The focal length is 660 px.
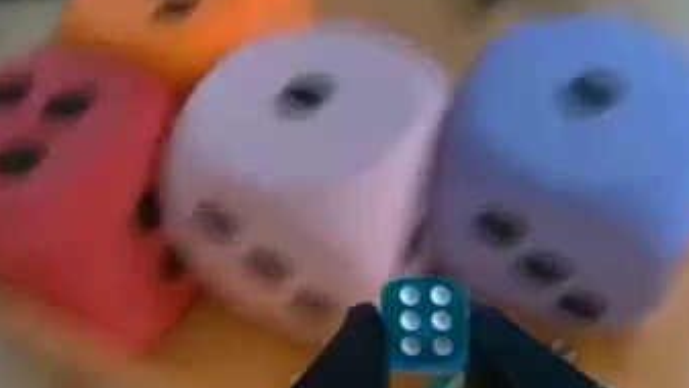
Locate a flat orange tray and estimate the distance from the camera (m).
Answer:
(663, 358), 0.226 m

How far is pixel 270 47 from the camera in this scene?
226 mm

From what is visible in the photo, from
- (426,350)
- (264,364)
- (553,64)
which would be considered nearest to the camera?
(426,350)

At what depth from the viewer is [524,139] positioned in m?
0.194

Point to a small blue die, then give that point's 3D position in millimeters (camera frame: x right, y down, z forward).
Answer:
[422,323], at (12, 19, 96)

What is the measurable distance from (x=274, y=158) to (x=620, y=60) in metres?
0.115

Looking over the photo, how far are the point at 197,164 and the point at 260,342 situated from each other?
8.0 centimetres

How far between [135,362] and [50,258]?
0.207ft

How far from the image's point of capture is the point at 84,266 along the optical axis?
0.201 meters

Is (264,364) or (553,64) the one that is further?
(264,364)

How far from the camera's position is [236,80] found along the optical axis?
218 millimetres

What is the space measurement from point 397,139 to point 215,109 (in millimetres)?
59

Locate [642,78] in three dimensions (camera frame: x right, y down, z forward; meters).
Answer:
(0.094, -0.036, 0.203)

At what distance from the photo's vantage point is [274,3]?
256mm

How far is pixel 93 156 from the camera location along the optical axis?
0.667 ft

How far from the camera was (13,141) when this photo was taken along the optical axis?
0.684ft

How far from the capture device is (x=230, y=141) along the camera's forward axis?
0.201 m

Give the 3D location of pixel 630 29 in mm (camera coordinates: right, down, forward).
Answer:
(96, -55, 217)

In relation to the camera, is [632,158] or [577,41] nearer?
[632,158]
